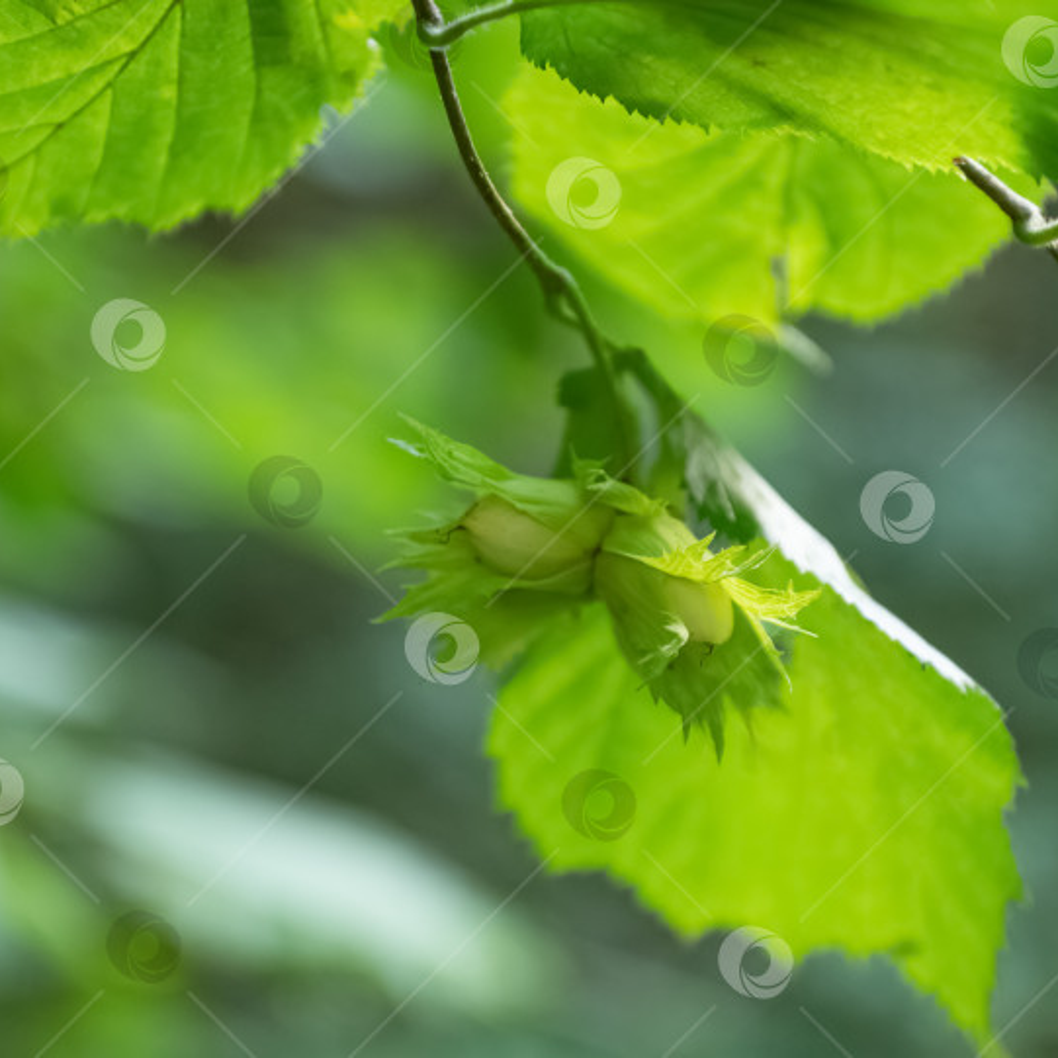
[request] Estimate the camera's range to the sunlit green leaf at pixel (783, 802). Measure in centimetres. Roughly is fine. Digits only.
[reply] 28
